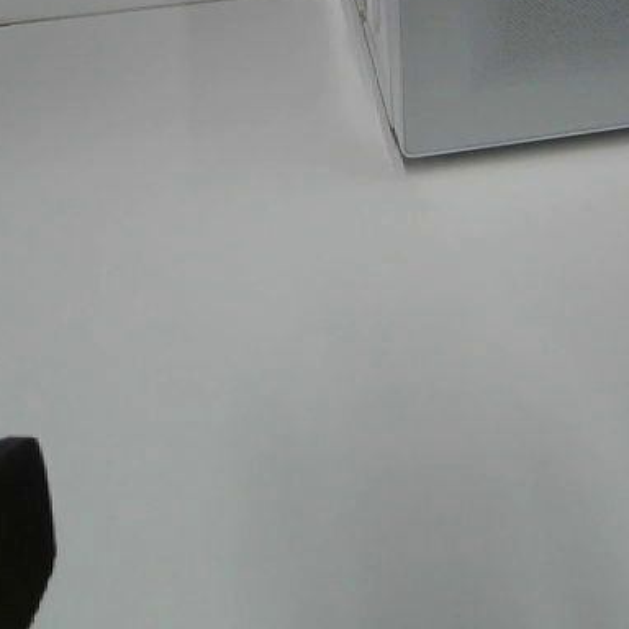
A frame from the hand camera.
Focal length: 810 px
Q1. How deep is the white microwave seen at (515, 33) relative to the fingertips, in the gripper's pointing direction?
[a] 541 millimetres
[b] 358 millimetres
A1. [b] 358 millimetres

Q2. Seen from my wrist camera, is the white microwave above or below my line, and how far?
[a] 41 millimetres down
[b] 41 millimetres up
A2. [b] 41 millimetres up

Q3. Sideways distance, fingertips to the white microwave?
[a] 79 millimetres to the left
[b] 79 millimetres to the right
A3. [b] 79 millimetres to the right

